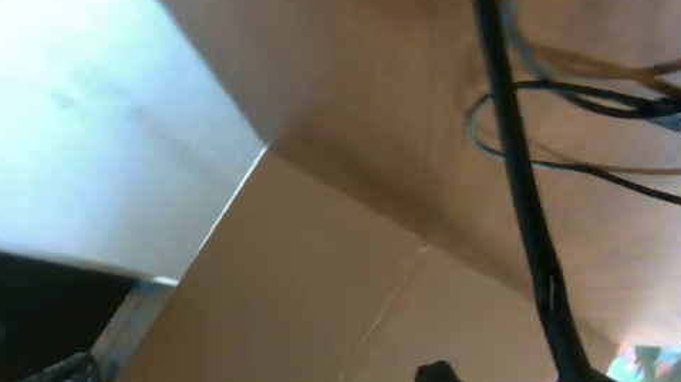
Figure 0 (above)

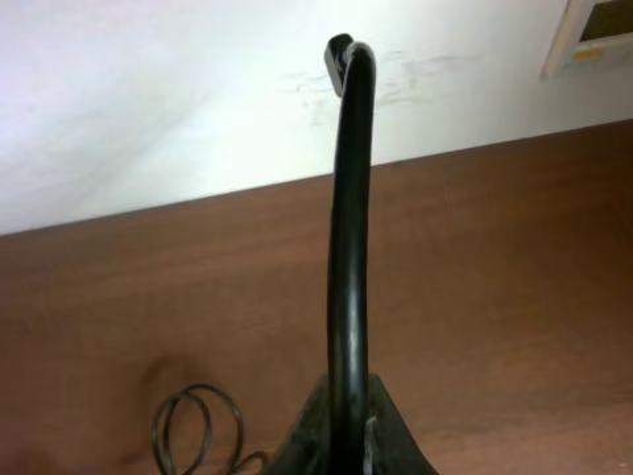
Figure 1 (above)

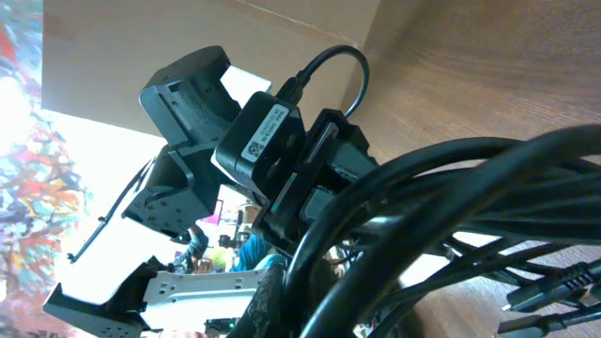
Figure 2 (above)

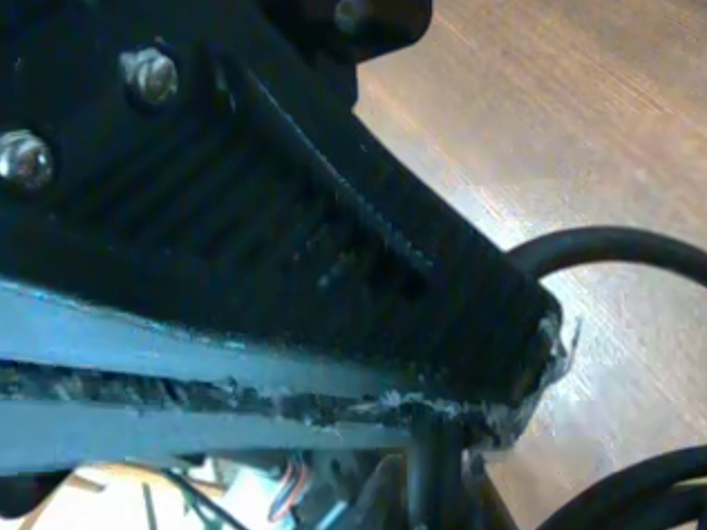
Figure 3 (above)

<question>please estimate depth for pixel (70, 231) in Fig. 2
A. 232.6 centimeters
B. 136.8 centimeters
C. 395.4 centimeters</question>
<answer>A</answer>
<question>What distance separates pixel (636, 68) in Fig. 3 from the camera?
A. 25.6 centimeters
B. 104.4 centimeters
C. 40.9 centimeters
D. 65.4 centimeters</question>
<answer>C</answer>
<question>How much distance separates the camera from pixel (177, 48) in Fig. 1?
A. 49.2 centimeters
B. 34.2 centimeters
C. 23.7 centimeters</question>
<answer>A</answer>
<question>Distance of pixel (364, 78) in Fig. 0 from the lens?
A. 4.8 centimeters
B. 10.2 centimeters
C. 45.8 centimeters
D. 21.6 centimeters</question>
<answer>C</answer>
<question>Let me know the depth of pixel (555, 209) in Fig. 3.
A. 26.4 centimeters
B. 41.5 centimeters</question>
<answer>B</answer>
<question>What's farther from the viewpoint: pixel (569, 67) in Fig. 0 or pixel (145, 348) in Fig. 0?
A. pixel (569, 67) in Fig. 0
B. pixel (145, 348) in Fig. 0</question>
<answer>B</answer>
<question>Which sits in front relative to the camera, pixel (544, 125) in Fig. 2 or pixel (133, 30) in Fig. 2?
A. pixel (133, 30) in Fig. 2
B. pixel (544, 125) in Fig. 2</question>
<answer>B</answer>
